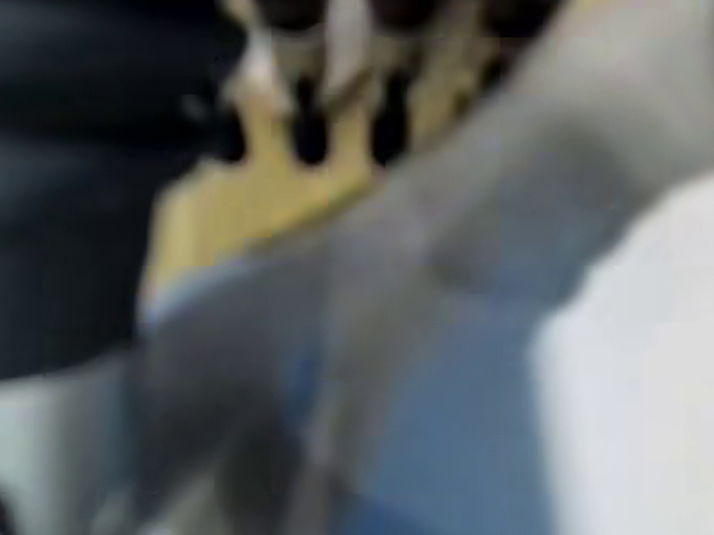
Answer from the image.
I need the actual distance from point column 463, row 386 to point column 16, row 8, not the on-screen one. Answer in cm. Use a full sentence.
The actual distance between point column 463, row 386 and point column 16, row 8 is close to 12.5 centimeters.
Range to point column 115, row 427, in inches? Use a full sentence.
Measured from the camera, point column 115, row 427 is 5.2 inches away.
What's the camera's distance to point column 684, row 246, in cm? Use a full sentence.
In this image, the depth of point column 684, row 246 is roughly 13.2 centimeters.
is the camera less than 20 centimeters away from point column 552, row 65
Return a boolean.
true
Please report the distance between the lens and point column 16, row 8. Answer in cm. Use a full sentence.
Along the camera's viewing axis, point column 16, row 8 is 6.6 centimeters out.
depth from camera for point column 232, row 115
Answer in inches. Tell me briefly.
Point column 232, row 115 sits 4.7 inches from the camera.
